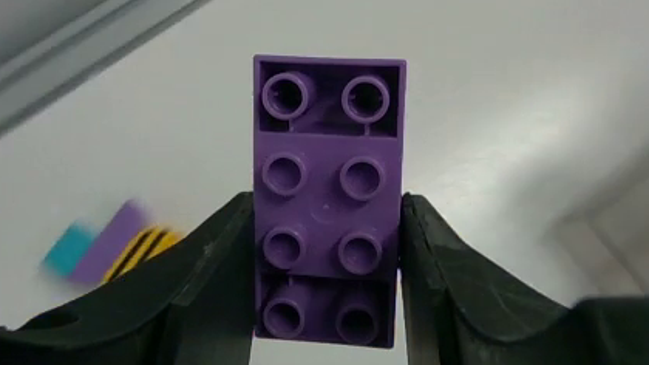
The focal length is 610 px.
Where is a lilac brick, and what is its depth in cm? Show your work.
Pixel: (328, 113)
Edges: (321, 340), (330, 59)
Apparent span = √((330 - 321)² + (340 - 59)²) = 281 px
Actual span ≈ 6.1 cm
Distance = focal length × actual span / apparent span = 610 × 6.1 / 281 = 13.2 cm
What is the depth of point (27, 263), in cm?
39.4
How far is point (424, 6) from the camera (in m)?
0.464
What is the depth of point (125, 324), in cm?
7.2
